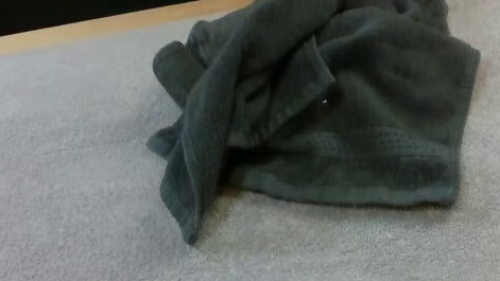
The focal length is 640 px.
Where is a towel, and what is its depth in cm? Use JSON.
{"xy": [323, 94], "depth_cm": 48.3}
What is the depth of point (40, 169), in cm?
55.9
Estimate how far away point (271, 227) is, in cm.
45.0
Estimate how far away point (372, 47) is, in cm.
48.5
